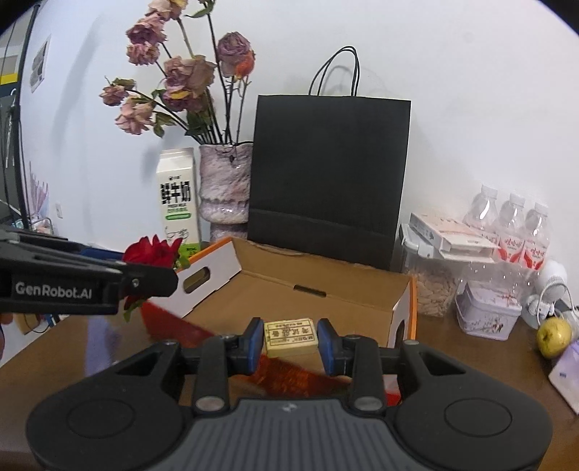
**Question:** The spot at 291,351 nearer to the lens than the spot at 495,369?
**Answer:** yes

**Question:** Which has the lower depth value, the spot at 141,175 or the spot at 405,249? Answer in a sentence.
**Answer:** The nearer to the camera, of the spot at 141,175 and the spot at 405,249, is the spot at 405,249.

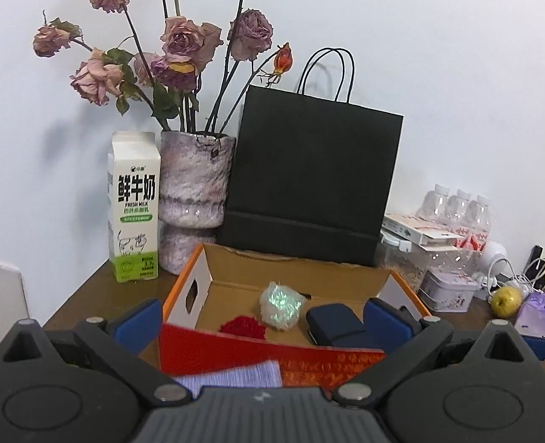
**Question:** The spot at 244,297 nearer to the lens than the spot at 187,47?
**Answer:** no

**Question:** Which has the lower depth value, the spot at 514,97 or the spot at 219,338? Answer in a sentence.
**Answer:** The nearer to the camera, of the spot at 514,97 and the spot at 219,338, is the spot at 219,338.

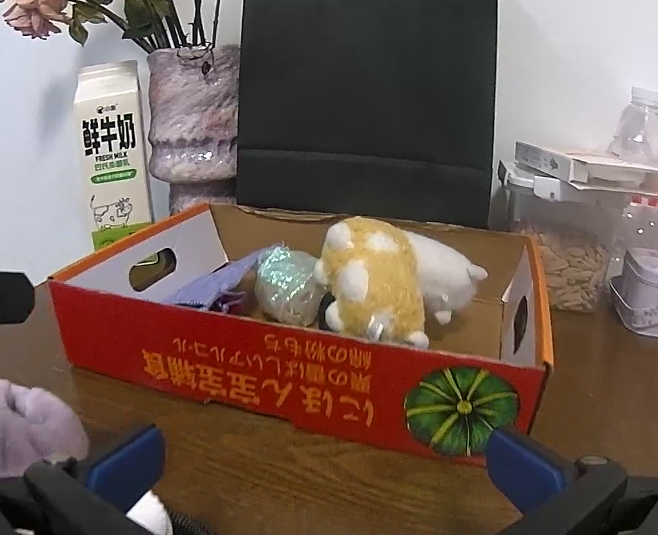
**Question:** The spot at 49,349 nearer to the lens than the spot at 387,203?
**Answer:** yes

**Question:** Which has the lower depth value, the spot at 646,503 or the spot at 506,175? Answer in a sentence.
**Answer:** The nearer to the camera, of the spot at 646,503 and the spot at 506,175, is the spot at 646,503.

